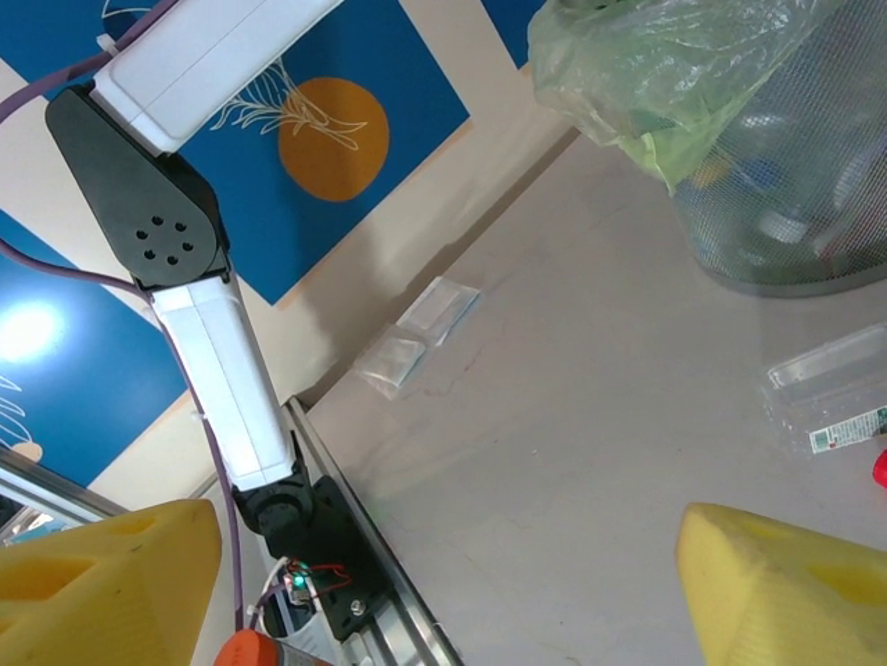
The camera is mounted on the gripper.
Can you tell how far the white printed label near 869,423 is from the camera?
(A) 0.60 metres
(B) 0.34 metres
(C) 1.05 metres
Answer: (B)
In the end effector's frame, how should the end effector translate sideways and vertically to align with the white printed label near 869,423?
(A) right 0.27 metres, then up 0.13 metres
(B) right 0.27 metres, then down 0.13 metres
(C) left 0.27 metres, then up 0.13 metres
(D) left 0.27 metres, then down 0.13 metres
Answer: (B)
